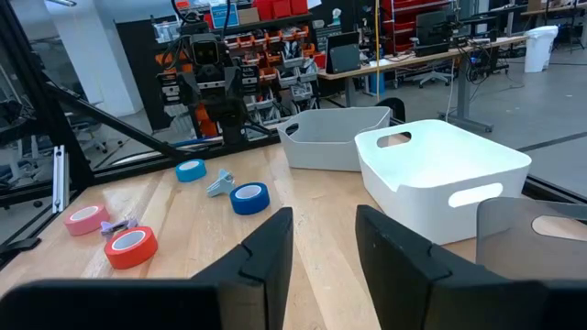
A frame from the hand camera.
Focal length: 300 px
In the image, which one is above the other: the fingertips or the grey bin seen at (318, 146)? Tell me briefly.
The grey bin seen at (318, 146) appears above the fingertips in the image.
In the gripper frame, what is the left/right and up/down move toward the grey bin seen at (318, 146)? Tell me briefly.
It's 30mm to the right and 90mm down.
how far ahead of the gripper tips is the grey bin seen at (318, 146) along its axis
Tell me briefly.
395mm more.
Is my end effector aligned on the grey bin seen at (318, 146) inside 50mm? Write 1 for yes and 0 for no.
0
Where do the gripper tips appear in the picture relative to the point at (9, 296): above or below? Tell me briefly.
In the picture, the gripper tips are above the point at (9, 296).
